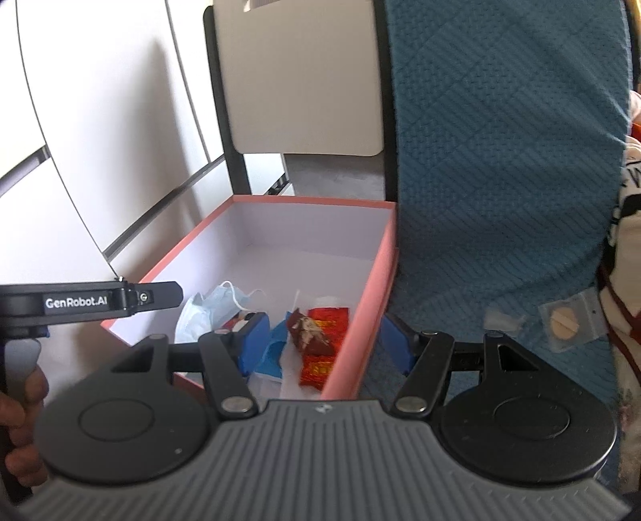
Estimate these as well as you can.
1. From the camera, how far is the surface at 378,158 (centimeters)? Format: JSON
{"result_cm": 42.6}
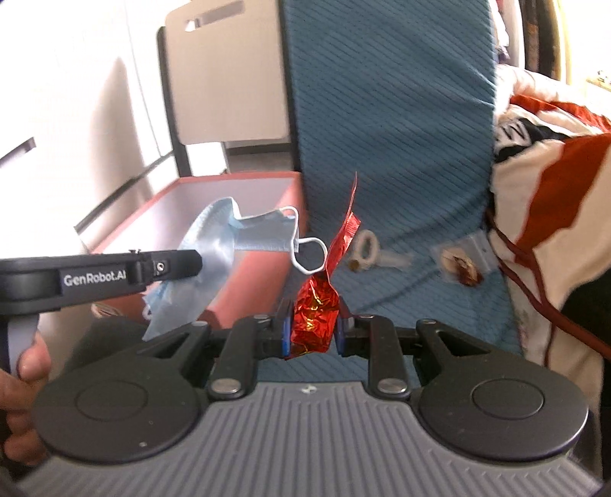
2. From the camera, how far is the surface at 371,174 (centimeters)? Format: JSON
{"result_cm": 49.2}
